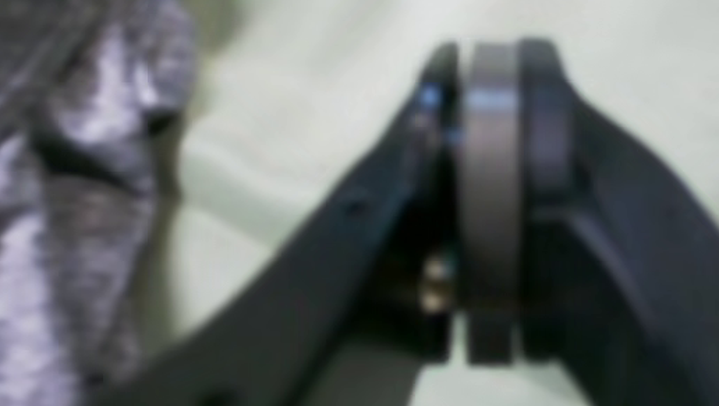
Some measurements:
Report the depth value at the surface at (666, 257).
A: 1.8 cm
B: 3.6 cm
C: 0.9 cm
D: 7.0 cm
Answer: D
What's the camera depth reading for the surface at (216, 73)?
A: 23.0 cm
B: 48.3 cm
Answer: A
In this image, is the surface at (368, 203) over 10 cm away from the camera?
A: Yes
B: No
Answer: B
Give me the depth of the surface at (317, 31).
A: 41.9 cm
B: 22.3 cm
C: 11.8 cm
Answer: B
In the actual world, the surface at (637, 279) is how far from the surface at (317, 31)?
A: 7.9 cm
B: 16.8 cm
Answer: B
